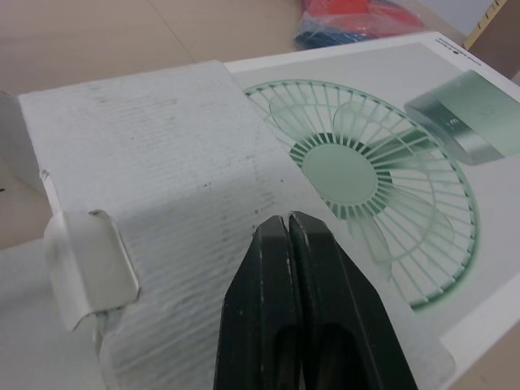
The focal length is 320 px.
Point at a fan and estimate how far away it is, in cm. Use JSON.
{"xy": [383, 175], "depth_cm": 12.4}
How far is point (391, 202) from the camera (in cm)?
11.7
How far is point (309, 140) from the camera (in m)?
0.129
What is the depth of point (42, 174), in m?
0.103
